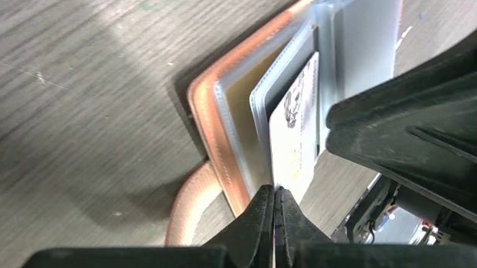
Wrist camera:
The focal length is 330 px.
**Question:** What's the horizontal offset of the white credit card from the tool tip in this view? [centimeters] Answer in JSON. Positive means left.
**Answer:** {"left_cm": -0.9}

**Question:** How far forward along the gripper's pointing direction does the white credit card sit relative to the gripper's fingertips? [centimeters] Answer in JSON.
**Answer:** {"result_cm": 2.8}

